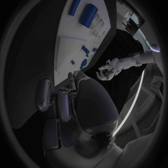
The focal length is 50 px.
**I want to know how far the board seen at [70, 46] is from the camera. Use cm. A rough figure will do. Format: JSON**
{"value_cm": 13}

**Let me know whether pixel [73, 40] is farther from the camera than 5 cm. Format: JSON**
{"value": true}

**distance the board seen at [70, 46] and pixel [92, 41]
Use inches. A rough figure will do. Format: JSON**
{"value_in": 7}

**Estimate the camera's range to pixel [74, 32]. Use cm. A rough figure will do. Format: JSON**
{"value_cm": 12}

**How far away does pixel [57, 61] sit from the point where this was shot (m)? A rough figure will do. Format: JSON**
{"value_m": 0.13}

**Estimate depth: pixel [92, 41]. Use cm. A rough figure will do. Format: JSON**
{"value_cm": 23}

